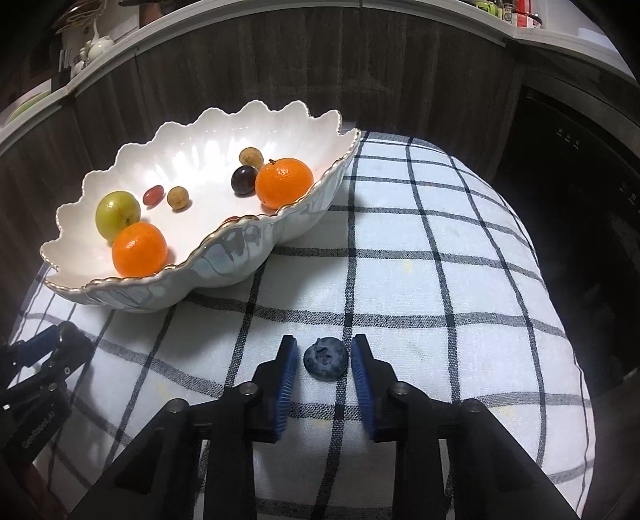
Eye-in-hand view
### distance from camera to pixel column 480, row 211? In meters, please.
Maybe 0.20 m.

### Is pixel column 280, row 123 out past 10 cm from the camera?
Yes.

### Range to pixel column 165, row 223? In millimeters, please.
I'd say 191 mm.

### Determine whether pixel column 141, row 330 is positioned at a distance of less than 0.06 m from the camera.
No.

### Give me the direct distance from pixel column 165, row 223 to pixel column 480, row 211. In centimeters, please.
About 30 cm, straight-line.

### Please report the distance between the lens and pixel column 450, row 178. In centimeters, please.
Roughly 24 cm from the viewpoint.

